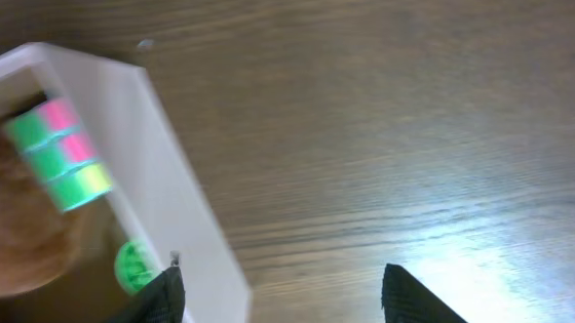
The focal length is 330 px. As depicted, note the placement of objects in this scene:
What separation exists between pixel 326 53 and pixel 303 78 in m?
0.022

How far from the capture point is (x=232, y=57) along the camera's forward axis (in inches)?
8.93

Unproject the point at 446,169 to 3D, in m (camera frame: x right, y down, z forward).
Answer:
(0.116, 0.006, 0.248)

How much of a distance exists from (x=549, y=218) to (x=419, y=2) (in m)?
0.190

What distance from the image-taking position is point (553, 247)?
0.264m

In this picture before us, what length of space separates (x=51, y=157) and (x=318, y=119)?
165 millimetres

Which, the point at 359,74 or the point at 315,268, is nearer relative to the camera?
the point at 359,74

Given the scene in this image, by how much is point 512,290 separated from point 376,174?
0.490 feet

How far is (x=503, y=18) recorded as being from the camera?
0.230 m

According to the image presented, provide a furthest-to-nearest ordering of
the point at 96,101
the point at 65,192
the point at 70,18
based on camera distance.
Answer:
the point at 70,18 > the point at 65,192 > the point at 96,101

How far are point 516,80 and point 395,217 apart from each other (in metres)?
0.128

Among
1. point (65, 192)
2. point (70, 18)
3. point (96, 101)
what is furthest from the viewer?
point (70, 18)

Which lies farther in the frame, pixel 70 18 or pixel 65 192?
pixel 70 18

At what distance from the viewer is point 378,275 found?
0.858 ft

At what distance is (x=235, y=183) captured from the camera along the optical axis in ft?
0.797

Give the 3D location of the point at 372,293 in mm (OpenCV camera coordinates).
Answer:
(67, 105, 264)

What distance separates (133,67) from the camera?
0.727ft

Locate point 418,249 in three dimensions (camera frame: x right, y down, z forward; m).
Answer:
(0.100, 0.068, 0.259)

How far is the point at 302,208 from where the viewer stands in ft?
0.816

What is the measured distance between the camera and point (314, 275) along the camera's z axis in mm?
259

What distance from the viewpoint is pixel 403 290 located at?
79 mm

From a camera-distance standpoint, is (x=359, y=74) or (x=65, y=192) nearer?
(x=65, y=192)

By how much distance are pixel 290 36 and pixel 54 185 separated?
17.0 cm
